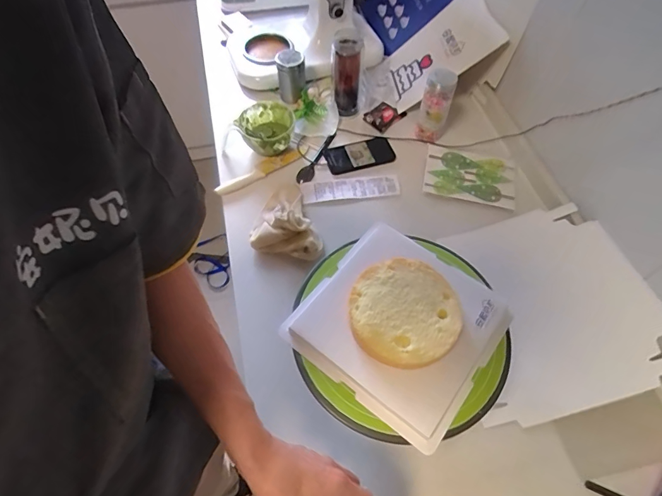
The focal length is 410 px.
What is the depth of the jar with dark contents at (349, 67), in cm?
90.0
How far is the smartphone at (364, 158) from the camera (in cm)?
89.8
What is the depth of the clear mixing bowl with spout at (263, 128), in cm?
87.8
